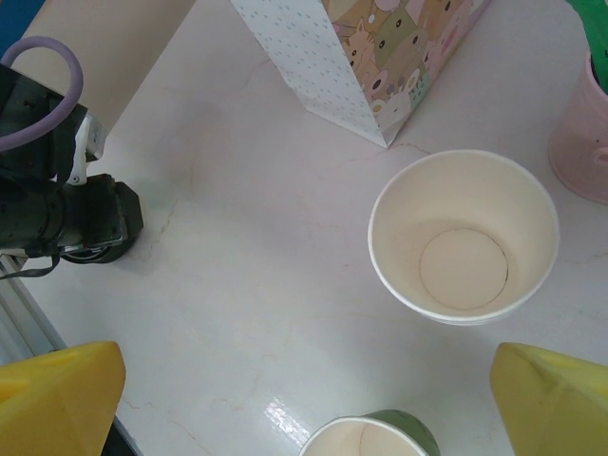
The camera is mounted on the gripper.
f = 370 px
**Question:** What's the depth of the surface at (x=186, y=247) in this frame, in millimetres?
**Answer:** approximately 433 mm

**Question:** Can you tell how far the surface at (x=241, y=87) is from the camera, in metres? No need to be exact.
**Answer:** approximately 0.47 m

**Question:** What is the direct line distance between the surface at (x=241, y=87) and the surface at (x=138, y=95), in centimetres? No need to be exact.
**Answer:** approximately 19 cm

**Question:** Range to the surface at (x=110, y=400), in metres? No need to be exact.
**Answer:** approximately 0.09 m

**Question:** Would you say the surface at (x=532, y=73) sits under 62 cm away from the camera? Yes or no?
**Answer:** yes

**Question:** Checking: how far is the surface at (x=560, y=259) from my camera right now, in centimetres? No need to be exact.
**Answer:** approximately 28 cm

